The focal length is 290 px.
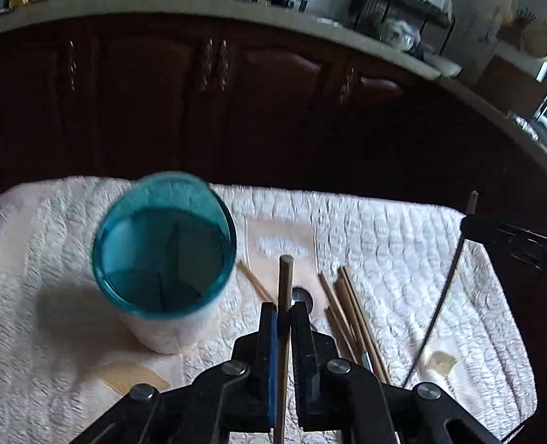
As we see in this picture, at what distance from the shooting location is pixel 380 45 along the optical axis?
75.9 centimetres

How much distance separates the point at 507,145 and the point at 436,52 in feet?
2.793

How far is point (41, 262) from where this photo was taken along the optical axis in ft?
0.873

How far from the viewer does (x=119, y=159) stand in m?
0.856

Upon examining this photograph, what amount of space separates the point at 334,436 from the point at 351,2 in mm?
1592

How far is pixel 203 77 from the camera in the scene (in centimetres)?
75.0

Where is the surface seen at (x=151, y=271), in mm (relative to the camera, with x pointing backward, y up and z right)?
(-248, -44, -111)

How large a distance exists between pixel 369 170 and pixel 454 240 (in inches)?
28.07

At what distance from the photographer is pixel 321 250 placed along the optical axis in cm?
41.0

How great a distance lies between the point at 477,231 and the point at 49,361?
0.401 meters

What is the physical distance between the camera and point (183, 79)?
738 mm

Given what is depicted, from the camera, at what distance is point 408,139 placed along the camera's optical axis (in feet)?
3.458

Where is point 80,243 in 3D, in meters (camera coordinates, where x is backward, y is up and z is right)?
(-0.299, -0.024, -0.233)

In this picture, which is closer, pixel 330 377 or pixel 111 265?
pixel 330 377

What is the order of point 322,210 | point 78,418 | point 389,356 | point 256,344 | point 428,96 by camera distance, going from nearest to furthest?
1. point 256,344
2. point 78,418
3. point 389,356
4. point 322,210
5. point 428,96

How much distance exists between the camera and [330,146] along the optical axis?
103.4cm

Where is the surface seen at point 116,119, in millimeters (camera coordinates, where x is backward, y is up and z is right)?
(-756, 312, -474)

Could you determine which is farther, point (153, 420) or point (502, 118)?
point (502, 118)

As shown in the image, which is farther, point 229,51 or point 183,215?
point 229,51

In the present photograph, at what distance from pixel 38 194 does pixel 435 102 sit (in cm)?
117.9

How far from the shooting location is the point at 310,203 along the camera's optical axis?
1.387ft

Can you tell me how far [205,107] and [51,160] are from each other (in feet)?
1.834

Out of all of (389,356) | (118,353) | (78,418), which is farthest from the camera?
(389,356)
